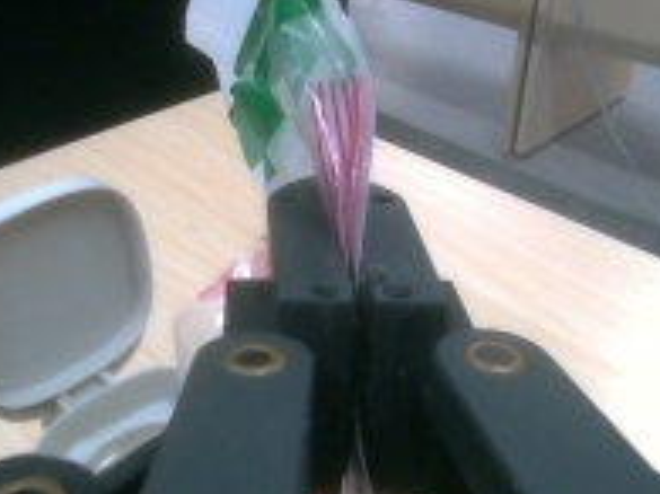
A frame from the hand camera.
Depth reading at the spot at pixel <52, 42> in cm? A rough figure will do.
About 88 cm
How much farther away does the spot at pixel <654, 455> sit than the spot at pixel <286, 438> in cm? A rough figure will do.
About 32 cm
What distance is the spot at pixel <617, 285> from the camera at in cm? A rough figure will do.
About 49 cm
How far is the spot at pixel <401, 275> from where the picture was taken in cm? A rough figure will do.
About 9 cm
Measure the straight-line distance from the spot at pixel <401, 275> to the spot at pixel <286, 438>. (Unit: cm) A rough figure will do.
About 3 cm
